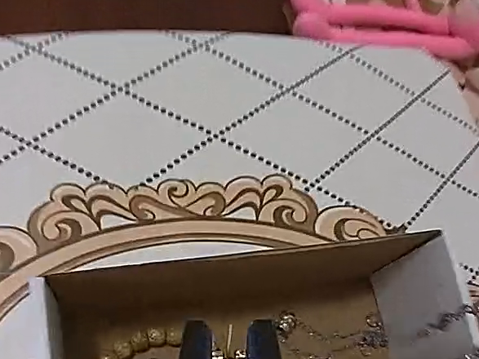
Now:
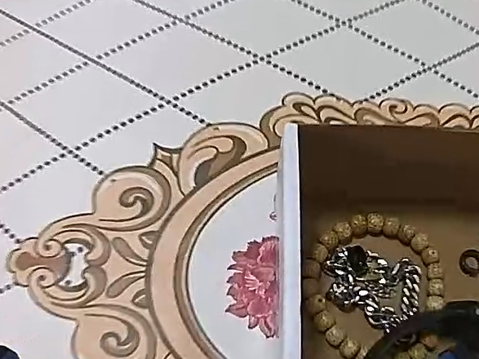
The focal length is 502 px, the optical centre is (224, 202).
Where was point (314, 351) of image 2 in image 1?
out of view
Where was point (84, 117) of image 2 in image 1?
out of view
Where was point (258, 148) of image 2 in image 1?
[26, 255]
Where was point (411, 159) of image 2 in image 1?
[182, 281]
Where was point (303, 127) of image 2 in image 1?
[52, 276]
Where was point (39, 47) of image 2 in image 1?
out of view
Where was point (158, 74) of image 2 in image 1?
out of view
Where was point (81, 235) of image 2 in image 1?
out of view
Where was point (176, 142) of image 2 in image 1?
out of view
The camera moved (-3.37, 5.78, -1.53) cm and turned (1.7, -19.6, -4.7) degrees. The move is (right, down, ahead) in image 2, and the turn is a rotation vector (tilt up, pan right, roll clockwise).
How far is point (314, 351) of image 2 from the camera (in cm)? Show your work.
Match in image 1: out of view, so can't triangulate
Estimated depth ~ 21.7 cm
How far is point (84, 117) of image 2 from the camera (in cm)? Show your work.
Match in image 1: out of view, so can't triangulate
Estimated depth ~ 28.1 cm
